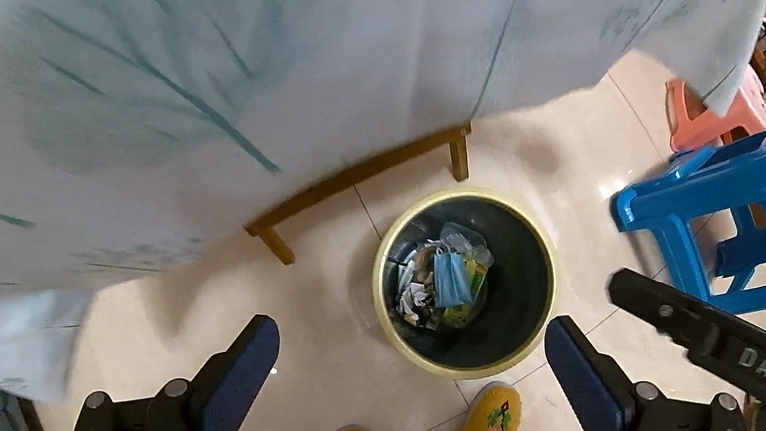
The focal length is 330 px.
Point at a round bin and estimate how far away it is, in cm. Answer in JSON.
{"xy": [518, 289], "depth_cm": 50.2}
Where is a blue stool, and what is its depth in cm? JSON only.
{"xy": [653, 201], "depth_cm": 56.7}
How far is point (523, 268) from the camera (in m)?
0.48
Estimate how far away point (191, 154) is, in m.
0.09
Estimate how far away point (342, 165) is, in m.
0.18
